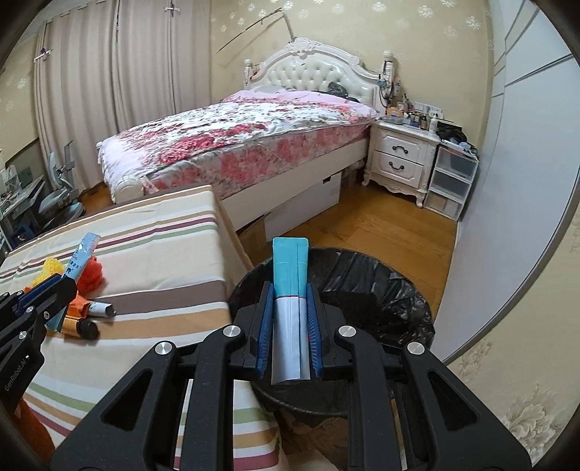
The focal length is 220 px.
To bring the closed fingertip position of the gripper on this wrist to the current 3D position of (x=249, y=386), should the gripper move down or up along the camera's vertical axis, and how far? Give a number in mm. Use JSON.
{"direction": "down", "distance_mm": 84}

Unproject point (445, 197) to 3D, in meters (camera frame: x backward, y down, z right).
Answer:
(-1.374, -0.274, 1.160)

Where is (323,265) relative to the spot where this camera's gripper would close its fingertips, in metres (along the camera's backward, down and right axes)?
(-0.244, 0.018, 0.054)

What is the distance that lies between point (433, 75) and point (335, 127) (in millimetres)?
1167

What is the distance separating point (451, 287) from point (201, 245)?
3.333 feet

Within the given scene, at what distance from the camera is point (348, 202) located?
61.29 inches

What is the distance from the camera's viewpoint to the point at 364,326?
329 mm

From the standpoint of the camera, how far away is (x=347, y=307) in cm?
34.2

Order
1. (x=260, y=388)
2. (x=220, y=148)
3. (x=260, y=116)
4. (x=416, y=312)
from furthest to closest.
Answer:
(x=260, y=116) > (x=220, y=148) > (x=416, y=312) > (x=260, y=388)

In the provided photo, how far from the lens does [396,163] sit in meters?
1.473

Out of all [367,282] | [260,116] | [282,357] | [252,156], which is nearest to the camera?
[282,357]

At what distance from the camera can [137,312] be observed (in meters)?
0.187

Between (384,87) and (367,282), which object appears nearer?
(367,282)

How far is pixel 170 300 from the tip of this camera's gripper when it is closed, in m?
0.151

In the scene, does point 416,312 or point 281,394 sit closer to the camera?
point 281,394

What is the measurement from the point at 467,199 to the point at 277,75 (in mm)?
2262

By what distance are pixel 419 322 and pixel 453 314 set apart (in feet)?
1.756

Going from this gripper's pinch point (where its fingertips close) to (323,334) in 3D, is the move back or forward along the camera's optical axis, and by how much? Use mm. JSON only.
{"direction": "back", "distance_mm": 50}

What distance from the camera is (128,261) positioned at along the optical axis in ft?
0.813

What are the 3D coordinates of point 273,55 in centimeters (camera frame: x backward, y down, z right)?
(-196.4, -204.7, -19.5)

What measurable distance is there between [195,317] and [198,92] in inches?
129.86

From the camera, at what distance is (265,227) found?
114.5 cm

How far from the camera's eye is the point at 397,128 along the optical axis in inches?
52.53

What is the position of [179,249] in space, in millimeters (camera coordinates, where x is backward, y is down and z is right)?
(-265, 21, -144)

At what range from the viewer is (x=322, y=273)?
0.371 m

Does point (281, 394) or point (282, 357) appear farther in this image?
point (281, 394)

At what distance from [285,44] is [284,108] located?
1398 mm
